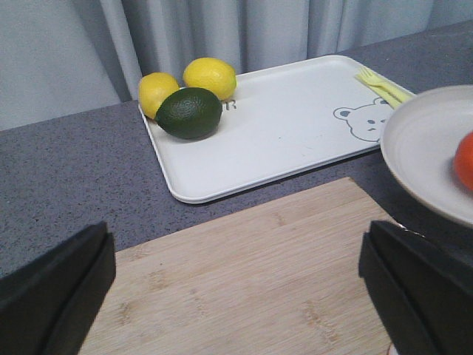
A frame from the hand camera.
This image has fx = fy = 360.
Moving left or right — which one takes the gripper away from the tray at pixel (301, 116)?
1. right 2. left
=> 2. left
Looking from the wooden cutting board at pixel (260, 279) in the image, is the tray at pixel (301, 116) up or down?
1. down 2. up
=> 2. up
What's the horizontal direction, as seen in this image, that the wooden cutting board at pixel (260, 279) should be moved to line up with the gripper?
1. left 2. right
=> 1. left
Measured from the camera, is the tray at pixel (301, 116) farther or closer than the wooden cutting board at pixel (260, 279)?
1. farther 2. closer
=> 1. farther
